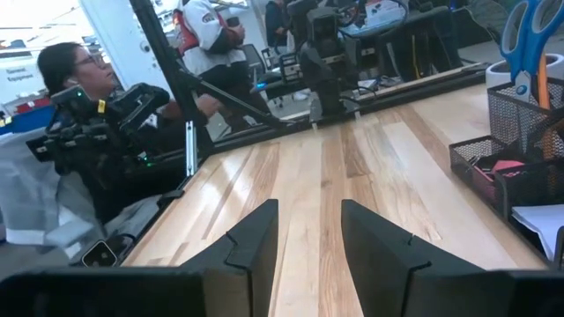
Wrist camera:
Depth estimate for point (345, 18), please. Point (345, 18) sits 53.3 cm from the camera.
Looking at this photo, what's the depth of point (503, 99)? From the lens, point (503, 99) is about 32.7 cm away.
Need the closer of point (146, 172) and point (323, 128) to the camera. In this photo, of point (146, 172) and point (323, 128), the one closer to the camera is point (323, 128).
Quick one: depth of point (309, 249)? The camera depth at point (309, 249) is 34.1 cm.
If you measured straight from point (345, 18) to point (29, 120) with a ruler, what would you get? The straight-line distance between point (345, 18) and point (29, 120) is 311.6 cm.
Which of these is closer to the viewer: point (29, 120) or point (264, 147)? Point (29, 120) and point (264, 147) differ in depth, and the closer of them is point (264, 147).
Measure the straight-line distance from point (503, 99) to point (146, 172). A string stretched from point (503, 99) to point (146, 172) would measure 83.5 cm.
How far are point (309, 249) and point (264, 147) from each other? The real-world distance between point (309, 249) and point (264, 147) is approximately 40.6 cm.
